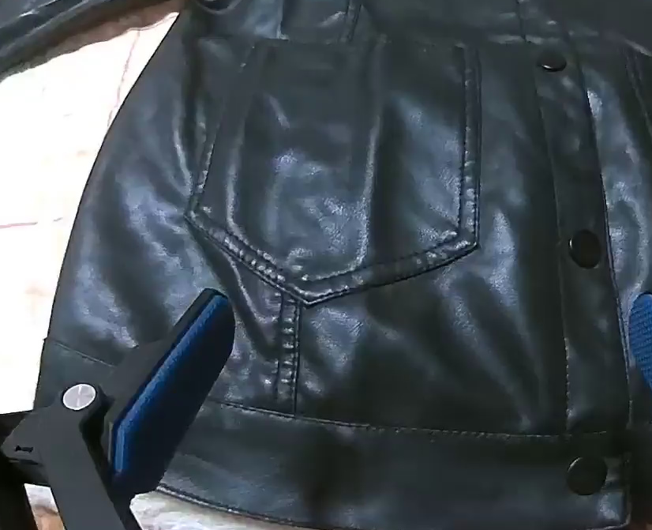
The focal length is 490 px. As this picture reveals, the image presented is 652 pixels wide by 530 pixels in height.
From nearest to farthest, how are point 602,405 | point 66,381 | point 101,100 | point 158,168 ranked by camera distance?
1. point 602,405
2. point 66,381
3. point 158,168
4. point 101,100

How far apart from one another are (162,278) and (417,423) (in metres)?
0.11

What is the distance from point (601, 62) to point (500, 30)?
6.0 centimetres

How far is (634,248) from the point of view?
0.17 m

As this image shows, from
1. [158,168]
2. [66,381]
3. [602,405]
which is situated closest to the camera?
[602,405]

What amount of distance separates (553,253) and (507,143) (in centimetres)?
5.5

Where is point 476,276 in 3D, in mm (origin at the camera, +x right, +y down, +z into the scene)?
(55, 5, 174)

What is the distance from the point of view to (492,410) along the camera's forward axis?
15.6cm

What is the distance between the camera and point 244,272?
0.19 metres

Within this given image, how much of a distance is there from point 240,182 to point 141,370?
129 mm

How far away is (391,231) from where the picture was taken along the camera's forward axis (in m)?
0.19

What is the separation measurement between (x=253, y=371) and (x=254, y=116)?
4.59 inches

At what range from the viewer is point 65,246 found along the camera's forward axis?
0.22 m

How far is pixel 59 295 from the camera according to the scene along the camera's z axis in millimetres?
194

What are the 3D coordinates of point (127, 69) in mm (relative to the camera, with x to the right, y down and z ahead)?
(-135, -117, 279)

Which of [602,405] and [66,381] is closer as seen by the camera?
[602,405]

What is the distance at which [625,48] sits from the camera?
0.22 metres

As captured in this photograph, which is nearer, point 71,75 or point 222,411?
point 222,411

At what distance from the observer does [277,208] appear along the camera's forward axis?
19.7 centimetres

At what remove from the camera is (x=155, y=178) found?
0.21 m

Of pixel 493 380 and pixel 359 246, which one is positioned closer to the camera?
pixel 493 380

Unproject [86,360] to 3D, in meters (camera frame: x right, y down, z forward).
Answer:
(-0.098, 0.042, 0.179)

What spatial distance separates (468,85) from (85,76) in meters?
0.25
